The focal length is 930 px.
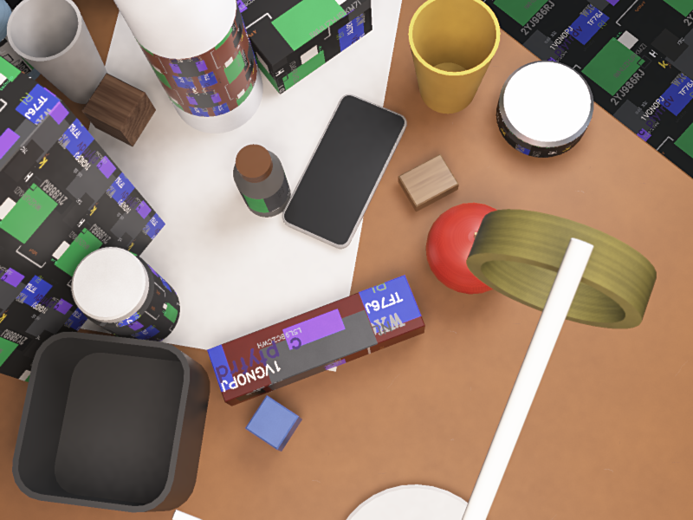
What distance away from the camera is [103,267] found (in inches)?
28.86

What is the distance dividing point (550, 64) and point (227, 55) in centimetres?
29.6

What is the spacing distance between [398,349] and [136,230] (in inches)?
9.98

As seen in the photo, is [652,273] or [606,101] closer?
[652,273]

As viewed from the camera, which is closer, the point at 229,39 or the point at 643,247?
the point at 229,39

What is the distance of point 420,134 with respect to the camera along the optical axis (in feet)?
2.87

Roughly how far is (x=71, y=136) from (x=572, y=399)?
0.47 m

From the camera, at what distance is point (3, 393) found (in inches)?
32.80

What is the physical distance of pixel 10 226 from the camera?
637 mm

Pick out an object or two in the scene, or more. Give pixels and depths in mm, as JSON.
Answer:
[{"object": "jar", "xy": [125, 295], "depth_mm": 727}, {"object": "block", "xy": [428, 183], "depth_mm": 843}, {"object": "box", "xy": [316, 341], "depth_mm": 793}]

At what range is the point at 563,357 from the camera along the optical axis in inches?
32.07

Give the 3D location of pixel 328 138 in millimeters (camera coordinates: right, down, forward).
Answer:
(-17, -114, 868)

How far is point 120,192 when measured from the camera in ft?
2.45

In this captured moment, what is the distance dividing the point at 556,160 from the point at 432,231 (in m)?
0.15

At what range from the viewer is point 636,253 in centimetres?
43.8

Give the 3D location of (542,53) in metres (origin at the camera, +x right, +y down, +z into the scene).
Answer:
(0.332, -0.350, 1.571)

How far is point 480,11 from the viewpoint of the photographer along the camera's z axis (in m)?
0.80

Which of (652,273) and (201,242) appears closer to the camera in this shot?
(652,273)
